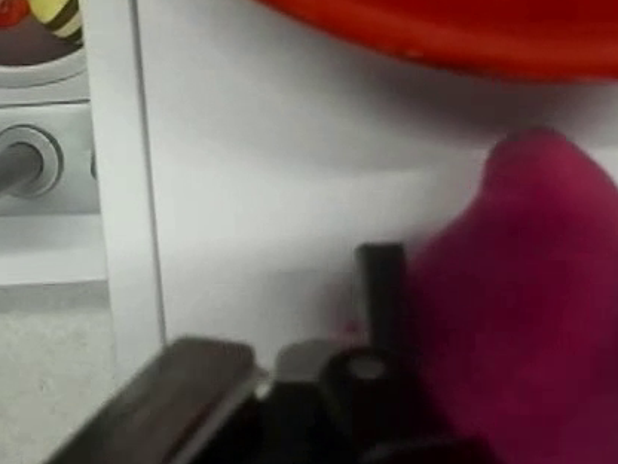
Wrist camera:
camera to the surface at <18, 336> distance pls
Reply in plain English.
The surface at <18, 336> lies at roughly 42.7 inches from the camera.
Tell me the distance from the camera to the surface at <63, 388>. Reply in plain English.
The surface at <63, 388> sits 43.1 inches from the camera.
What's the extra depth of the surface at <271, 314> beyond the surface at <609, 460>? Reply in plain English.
Measured from the camera, the surface at <271, 314> sits behind the surface at <609, 460> by 1.7 inches.
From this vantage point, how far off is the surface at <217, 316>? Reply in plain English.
Measured from the camera, the surface at <217, 316> is 7.9 inches away.
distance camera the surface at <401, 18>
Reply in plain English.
By my estimate, the surface at <401, 18> is 5.3 inches from the camera.
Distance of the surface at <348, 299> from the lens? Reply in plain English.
Measured from the camera, the surface at <348, 299> is 7.8 inches away.
